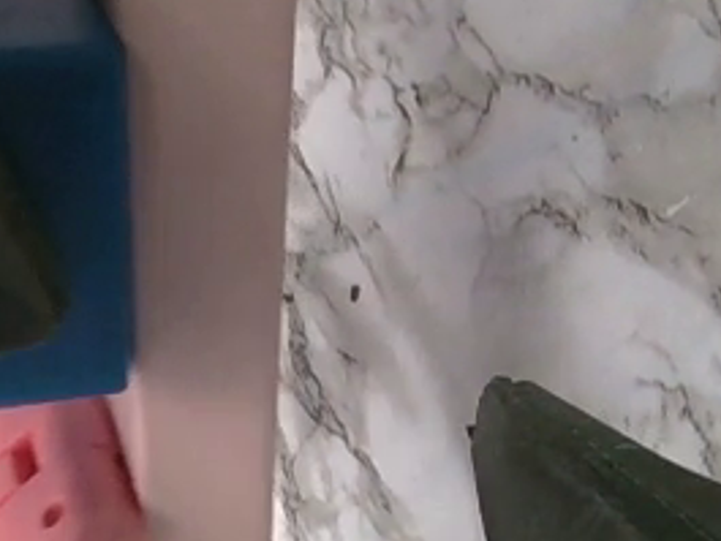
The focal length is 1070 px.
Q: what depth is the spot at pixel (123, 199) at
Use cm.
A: 15.0 centimetres.
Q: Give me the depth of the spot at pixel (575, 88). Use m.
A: 0.282 metres.
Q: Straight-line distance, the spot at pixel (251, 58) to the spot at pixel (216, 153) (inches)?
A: Estimated: 0.6 inches.
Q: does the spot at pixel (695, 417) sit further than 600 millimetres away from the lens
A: no
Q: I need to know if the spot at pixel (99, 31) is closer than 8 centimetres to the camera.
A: no
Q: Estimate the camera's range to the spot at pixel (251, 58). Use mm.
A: 153 millimetres from the camera.
